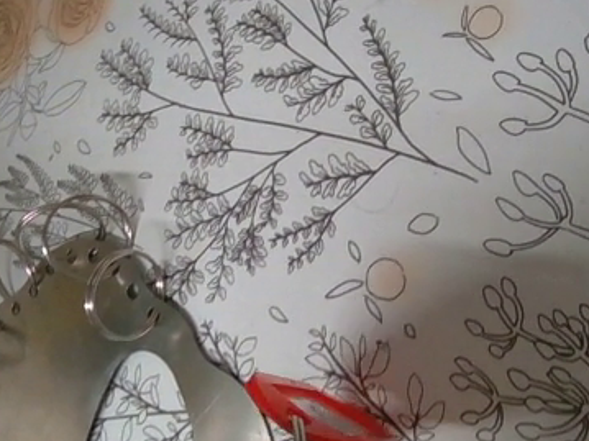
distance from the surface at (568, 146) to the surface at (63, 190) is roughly 0.144 metres
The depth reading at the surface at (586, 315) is 0.110 metres.
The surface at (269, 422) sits 0.143 metres from the camera.
